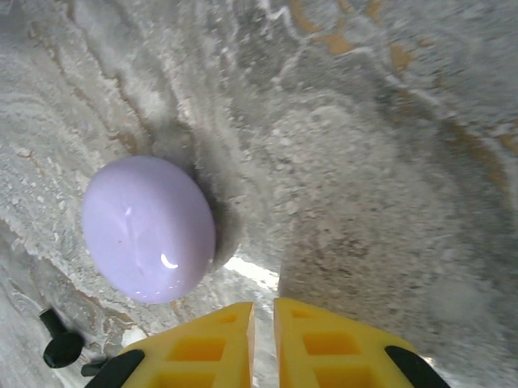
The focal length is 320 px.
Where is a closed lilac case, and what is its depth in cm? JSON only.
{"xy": [150, 229], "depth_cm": 9.0}
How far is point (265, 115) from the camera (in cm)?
8.9
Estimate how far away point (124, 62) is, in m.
0.108
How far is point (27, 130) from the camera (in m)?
0.141
